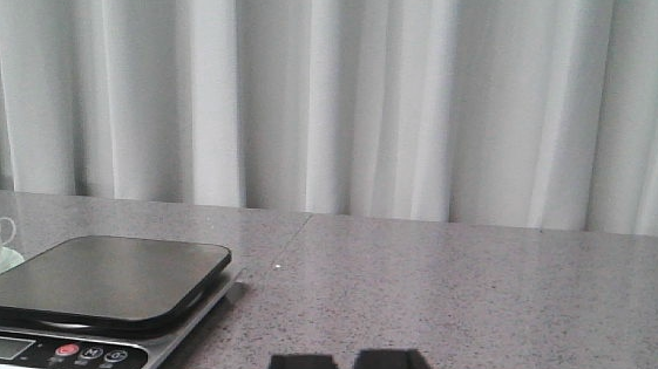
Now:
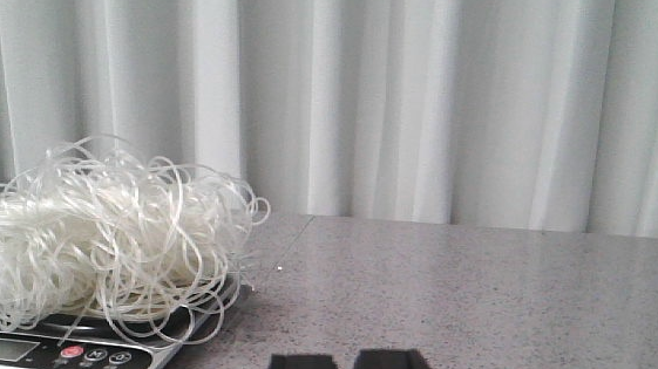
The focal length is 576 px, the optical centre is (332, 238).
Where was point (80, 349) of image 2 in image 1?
[75, 347]
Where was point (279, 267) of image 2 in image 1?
[277, 265]
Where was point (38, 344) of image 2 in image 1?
[33, 342]
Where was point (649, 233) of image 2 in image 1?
[647, 231]
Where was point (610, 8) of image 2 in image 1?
[609, 6]
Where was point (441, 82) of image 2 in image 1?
[439, 80]
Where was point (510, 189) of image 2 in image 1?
[509, 187]
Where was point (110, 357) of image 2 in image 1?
[106, 356]
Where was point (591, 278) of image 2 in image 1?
[590, 276]
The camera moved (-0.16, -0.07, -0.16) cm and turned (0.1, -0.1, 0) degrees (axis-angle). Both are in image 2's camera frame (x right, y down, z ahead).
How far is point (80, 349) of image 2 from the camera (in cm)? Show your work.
Match in image 1: (75, 347)
Lens distortion: small
With the camera's turn undone = (75, 347) rotated by (-0.1, 0.1, 0) degrees = (76, 348)
Parallax in x = 76 − 80 = -4 px, too small to triangulate
Depth ≈ 33.2 cm
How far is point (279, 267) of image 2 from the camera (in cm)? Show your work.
Match in image 1: (277, 265)
Lens distortion: small
With the camera's turn undone = (277, 265) rotated by (-0.1, 0.1, 0) degrees = (278, 266)
Parallax in x = 278 − 279 = -1 px, too small to triangulate
Depth ≈ 53.9 cm
